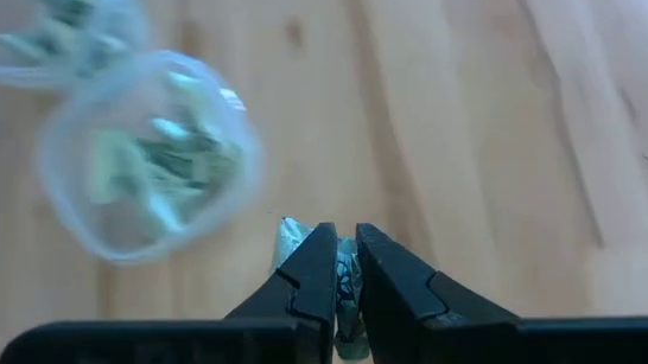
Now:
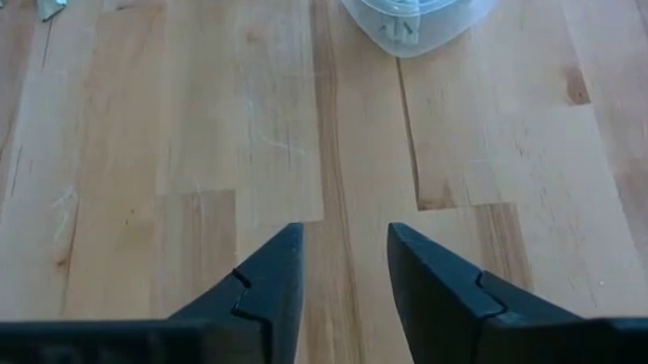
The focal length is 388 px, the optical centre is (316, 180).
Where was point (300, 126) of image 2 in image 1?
[82, 310]
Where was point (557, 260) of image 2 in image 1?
out of view
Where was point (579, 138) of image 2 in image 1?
hidden
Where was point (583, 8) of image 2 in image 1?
[339, 191]
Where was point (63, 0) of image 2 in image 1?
out of view
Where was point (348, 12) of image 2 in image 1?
hidden
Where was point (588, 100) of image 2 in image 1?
hidden
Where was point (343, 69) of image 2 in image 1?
hidden
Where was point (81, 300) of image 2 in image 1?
out of view
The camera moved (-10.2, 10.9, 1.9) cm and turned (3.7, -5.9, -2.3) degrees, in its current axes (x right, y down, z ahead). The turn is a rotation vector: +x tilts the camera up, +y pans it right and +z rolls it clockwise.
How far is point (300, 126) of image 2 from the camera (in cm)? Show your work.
Match in image 1: (82, 310)
Lens distortion: small
Without the rotation = (82, 310) rotated by (-3.7, 5.9, 2.3) degrees = (124, 322)
Disparity in y = 322 - 126 = 196 px
Pixels from centre = 322 - 180 = 142 px
Depth = (focal length × move down - pixels from centre × move ahead) / disparity = (388 × 10.9 - 142 × 1.9) / 196 = (4229.2 - 269.8) / 196 = 3959.4 / 196 = 20.2 cm
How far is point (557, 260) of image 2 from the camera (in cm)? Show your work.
Match in image 1: out of view, so can't triangulate
Depth ≈ 16.5 cm
